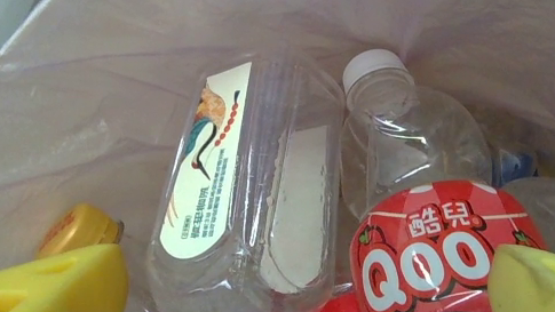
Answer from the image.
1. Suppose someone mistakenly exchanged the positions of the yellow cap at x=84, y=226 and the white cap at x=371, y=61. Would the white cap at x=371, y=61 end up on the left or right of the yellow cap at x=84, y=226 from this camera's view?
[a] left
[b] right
a
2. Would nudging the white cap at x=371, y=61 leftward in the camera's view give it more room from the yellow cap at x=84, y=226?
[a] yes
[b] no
b
